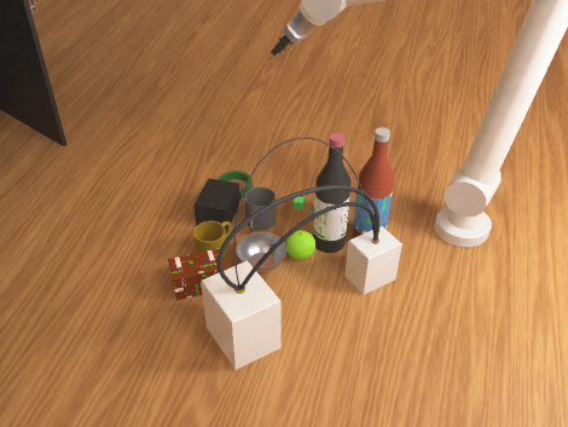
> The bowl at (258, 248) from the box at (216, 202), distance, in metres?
My estimate is 0.15 metres.
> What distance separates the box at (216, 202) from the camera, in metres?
About 1.55 metres.
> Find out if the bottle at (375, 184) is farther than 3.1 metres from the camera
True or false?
False
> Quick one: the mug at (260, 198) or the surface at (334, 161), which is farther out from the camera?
The mug at (260, 198) is further away.
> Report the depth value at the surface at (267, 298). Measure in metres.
Somewhere near 1.22 metres.
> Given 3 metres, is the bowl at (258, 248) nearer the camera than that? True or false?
True
